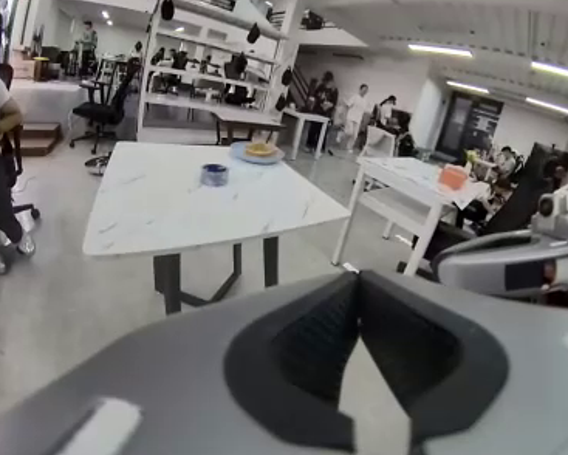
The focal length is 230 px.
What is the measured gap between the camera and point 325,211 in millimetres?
744

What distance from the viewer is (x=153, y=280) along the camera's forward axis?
1332mm

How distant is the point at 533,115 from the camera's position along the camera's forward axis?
2897mm

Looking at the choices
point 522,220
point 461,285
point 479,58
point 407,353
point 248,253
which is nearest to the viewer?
point 407,353

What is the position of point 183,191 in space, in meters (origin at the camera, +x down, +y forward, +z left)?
(-0.095, 0.694, 0.299)

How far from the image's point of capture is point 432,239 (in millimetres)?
1132

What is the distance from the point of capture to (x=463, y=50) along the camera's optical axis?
2.21 meters

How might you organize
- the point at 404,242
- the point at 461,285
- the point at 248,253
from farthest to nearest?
the point at 404,242 → the point at 248,253 → the point at 461,285

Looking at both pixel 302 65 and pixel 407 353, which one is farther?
pixel 302 65

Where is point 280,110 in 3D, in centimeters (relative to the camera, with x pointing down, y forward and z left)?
(-174.5, 328.8, 11.2)

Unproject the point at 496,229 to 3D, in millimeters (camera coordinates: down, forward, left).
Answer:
(95, 1042, -1217)

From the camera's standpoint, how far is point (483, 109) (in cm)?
361.1

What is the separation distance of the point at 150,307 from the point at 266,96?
3.53 m

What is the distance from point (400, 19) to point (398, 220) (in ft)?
13.33

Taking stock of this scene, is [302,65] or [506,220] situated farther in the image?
[302,65]

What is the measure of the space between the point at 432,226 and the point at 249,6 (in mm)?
8613

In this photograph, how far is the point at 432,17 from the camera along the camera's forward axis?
84.88 inches

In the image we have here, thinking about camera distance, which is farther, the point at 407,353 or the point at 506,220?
the point at 506,220

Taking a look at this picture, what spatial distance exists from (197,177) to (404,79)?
5.28 meters

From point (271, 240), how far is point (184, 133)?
2.93 meters

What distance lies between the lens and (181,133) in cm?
310.9

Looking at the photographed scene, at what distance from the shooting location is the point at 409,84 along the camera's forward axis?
3.93m

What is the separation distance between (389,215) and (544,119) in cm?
567.1
